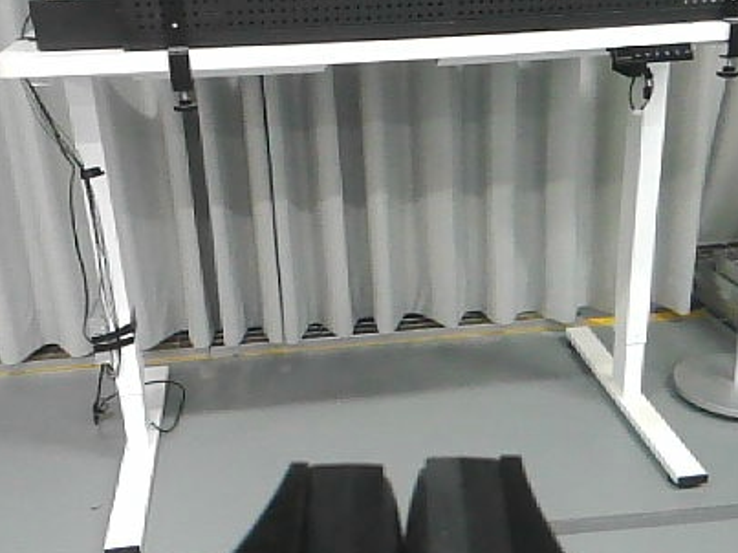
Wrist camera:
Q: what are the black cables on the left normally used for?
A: carrying power or data
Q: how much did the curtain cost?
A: can't tell from the photo
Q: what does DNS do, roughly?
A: turns domain names into IP addresses
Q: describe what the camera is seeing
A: A white-legged desk stands on a grey floor in front of a pale pleated curtain, with cables strapped to its left leg and two dark gripper fingers at the bottom of the frame.
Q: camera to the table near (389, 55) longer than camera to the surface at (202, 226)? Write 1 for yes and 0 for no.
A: 0
